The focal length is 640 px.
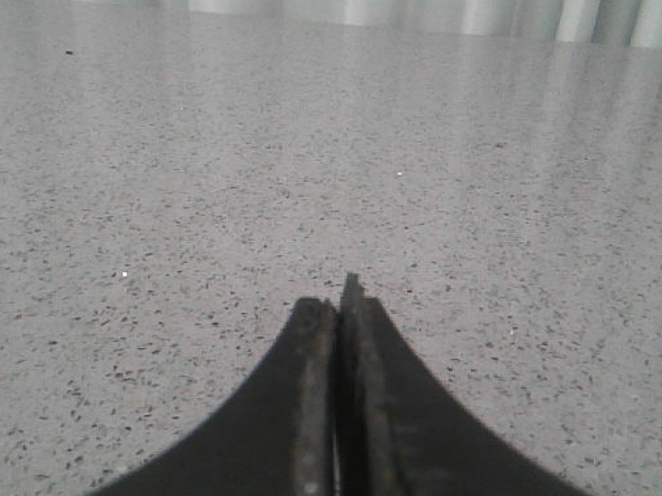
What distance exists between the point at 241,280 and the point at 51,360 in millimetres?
75

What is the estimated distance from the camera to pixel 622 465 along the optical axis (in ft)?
0.633

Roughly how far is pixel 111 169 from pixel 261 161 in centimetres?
8.0

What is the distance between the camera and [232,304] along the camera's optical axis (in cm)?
24.7

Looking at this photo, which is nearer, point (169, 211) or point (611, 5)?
point (169, 211)

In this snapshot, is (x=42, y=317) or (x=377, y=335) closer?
(x=377, y=335)

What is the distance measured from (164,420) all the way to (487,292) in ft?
0.447

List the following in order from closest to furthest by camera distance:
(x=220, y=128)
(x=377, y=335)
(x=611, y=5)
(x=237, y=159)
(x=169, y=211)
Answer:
(x=377, y=335) → (x=169, y=211) → (x=237, y=159) → (x=220, y=128) → (x=611, y=5)

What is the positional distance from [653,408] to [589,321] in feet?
0.151

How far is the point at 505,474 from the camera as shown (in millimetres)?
68

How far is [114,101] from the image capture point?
1.425ft

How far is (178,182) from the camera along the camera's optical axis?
332mm

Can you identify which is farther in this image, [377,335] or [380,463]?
[377,335]

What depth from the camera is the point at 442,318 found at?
0.811 ft

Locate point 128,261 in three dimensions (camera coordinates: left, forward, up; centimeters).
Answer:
(8.3, 26.8, -0.5)

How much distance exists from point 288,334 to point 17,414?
0.129 meters

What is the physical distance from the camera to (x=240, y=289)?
255mm

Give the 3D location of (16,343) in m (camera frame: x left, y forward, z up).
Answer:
(0.105, 0.221, -0.032)

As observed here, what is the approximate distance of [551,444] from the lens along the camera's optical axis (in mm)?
198

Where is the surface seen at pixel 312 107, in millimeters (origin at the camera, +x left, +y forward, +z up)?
(14, 450, 100)

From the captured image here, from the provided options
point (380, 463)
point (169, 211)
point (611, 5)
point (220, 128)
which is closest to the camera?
point (380, 463)

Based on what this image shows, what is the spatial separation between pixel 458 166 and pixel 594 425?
7.78 inches

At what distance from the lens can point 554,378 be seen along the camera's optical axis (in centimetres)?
22.3
